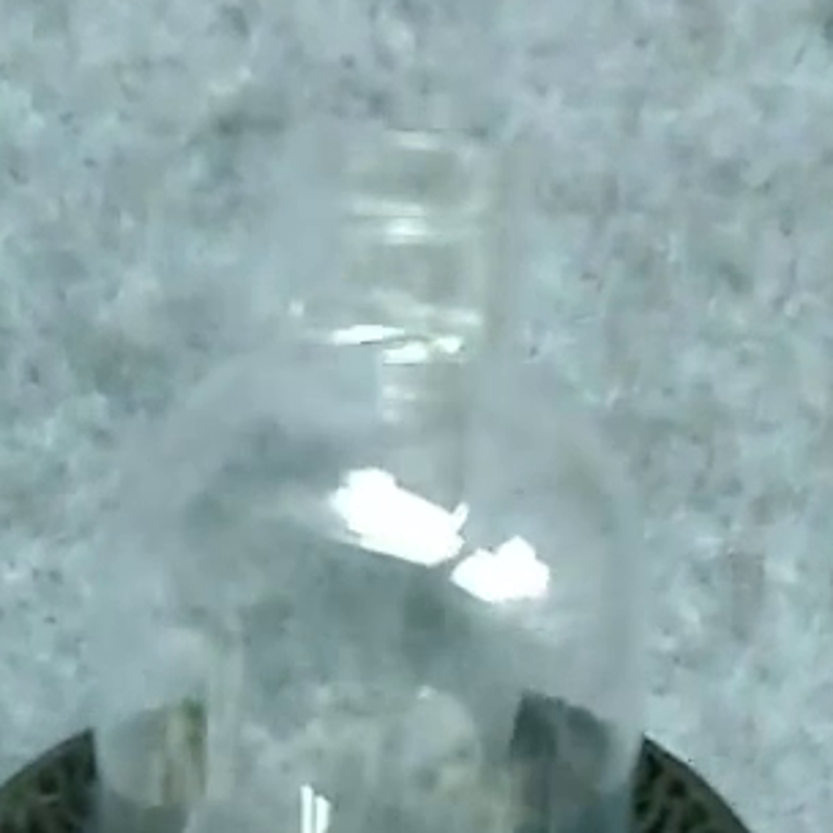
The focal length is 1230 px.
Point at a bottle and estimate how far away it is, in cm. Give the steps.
Position in the image: (372, 615)
Edge pixels: (99, 643), (637, 643)
Size in the image = 637 - 99 = 538 px
Actual size ~ 5.3 cm
Depth = focal length * actual size / size in the image = 1230 * 5.3 / 538 = 12.1 cm
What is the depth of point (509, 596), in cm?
11.6
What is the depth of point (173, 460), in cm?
11.9
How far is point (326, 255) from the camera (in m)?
0.122
